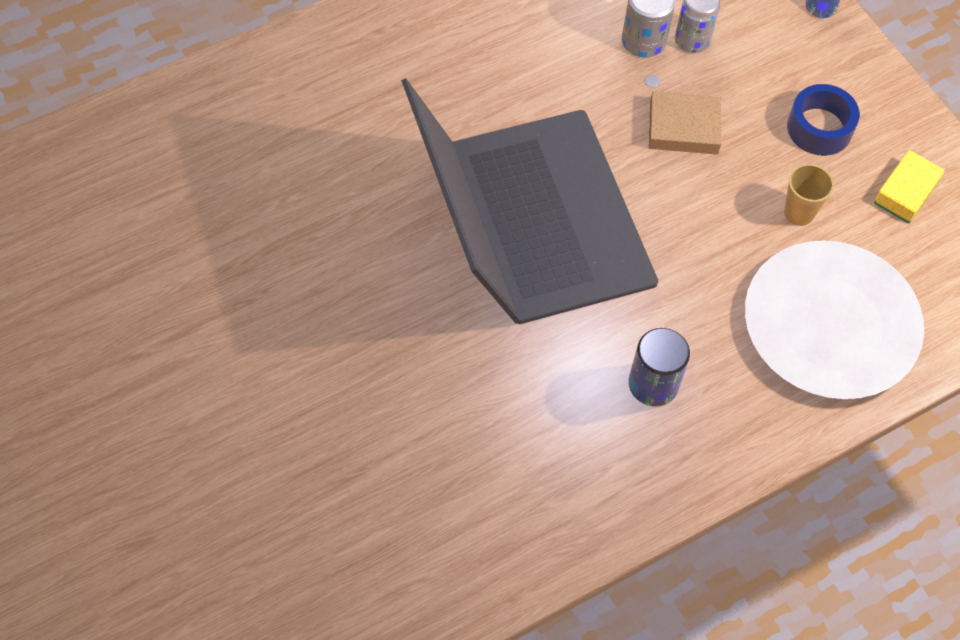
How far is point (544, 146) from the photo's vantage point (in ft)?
7.89

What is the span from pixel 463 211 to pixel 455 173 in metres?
0.11

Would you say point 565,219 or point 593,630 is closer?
point 565,219

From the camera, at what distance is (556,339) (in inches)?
88.97

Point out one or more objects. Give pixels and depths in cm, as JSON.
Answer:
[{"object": "can", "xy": [647, 26], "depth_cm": 243.4}]

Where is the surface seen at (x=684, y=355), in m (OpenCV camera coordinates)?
(0.282, 0.049, 2.131)

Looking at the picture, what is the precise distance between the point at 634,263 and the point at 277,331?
0.54 meters

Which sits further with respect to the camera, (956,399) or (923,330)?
(956,399)

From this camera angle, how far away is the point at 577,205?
7.730 feet

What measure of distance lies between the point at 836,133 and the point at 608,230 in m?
0.39

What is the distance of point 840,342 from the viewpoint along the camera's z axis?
226.9 centimetres

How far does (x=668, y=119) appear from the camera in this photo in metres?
2.42

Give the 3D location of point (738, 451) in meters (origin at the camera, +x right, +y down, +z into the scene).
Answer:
(0.366, 0.186, 2.186)

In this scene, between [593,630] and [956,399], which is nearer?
[593,630]

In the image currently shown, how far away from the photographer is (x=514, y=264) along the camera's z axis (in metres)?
2.30

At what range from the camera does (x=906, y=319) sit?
89.68 inches

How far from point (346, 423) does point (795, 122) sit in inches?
33.44

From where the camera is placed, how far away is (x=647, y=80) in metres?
2.48
